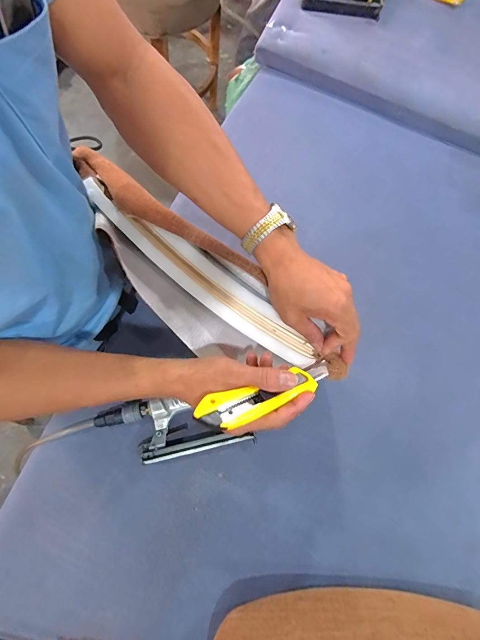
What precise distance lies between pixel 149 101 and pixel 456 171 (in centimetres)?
69.3

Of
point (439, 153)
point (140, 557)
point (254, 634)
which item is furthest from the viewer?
point (439, 153)

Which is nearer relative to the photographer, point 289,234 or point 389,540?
point 289,234

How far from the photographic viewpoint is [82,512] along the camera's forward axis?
51.1cm

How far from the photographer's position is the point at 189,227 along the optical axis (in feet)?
1.29

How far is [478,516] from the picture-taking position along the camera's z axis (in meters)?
0.56

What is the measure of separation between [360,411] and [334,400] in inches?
1.96

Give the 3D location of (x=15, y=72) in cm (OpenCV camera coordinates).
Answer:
(-13.4, -14.8, 20.5)

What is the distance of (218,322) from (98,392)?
0.17 m

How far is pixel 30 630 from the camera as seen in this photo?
1.510 feet

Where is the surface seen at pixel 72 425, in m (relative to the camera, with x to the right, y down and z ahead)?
(-0.262, 0.166, 0.536)

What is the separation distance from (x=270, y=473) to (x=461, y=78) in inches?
37.32

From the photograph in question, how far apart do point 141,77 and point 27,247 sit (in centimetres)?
17.6

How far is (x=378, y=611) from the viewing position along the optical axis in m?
0.47

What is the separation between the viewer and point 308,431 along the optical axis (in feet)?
1.86

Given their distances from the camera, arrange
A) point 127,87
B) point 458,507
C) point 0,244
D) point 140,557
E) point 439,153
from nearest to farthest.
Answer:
point 0,244, point 127,87, point 140,557, point 458,507, point 439,153

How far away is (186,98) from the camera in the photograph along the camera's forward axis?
12.51 inches

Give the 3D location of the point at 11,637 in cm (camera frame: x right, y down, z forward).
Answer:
(-30.3, 42.2, 45.6)

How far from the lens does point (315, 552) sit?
20.27 inches

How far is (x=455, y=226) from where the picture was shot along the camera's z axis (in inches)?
27.39

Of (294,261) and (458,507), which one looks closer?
(294,261)

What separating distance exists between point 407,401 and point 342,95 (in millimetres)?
671

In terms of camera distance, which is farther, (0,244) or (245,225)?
(245,225)
